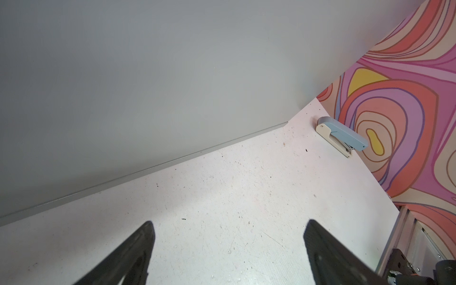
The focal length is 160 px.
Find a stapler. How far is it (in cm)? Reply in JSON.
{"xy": [344, 139], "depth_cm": 48.9}
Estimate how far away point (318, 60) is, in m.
0.213
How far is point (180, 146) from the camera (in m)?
0.229
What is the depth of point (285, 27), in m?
0.132
